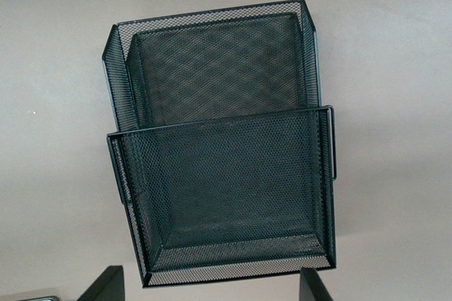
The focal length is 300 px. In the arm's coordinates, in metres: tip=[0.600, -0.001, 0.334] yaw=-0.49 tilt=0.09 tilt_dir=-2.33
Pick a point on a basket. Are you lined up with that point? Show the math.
Basket: at (222, 145)
Where the gripper would land: (230, 161)
Gap right in the image ≈ -0.012 m
Gap up in the image ≈ 0.027 m
Image right, in the arm's axes = (cos(yaw), sin(yaw)) = (cos(-0.49), sin(-0.49)) = (0.882, -0.471)
Image up, in the arm's axes = (-sin(yaw), cos(yaw)) = (0.471, 0.882)
Move = gap right × image right + gap up × image up = -0.012 × (0.882, -0.471) + 0.027 × (0.471, 0.882) = (0.002, 0.029) m
New position = tip + move = (0.600, -0.001) + (0.002, 0.029) = (0.602, 0.028) m
Distance to move = √(0.002² + 0.029²) = 0.029 m
Lined up (within 0.02 m)? 0.029 ≥ 0.02, so no
